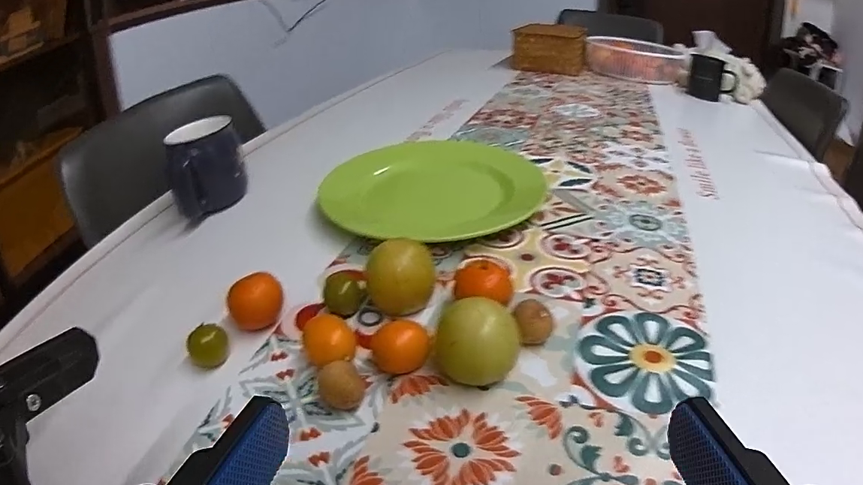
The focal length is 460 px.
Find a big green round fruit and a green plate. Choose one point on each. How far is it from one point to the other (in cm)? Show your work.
Big green round fruit: at (478, 342), depth: about 24.4 cm
Green plate: at (415, 190), depth: about 46.2 cm
Difference across the image: about 13.1 cm
Depth difference = 46.2 - 24.4 = 21.8 cm
Total distance = sqrt(difference across the image^2 + depth difference^2) = sqrt(13.1^2 + 21.8^2) = 25.4 cm
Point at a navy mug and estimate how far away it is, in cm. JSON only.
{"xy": [206, 173], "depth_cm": 40.9}
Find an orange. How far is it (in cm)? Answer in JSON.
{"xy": [256, 299], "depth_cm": 28.0}
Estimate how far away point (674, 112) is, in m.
0.788
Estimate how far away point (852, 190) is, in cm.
160.6
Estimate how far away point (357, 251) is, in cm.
37.9
